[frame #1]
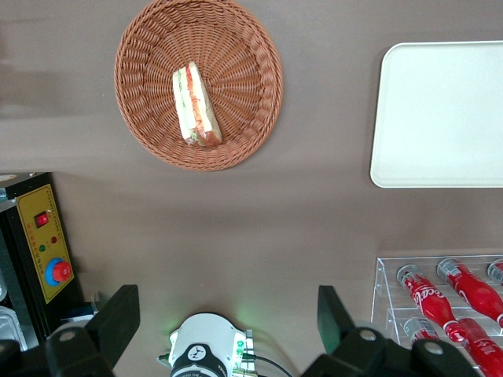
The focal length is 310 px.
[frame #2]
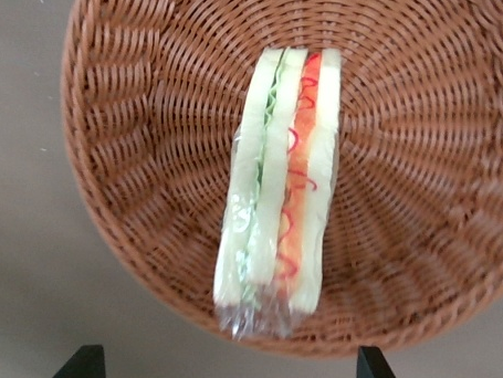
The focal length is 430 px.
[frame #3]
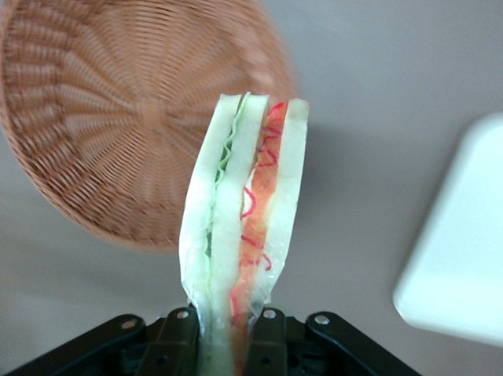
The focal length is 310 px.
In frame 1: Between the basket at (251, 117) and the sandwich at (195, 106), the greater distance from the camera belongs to the basket.
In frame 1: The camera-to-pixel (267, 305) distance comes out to 0.724 meters.
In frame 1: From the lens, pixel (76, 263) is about 0.710 meters away.
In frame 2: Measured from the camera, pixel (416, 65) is 0.256 meters away.
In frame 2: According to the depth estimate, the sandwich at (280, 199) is 0.206 meters from the camera.
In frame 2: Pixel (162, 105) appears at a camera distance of 0.283 meters.
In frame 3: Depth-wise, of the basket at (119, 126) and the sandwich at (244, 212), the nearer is the sandwich.
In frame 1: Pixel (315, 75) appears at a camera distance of 0.555 meters.
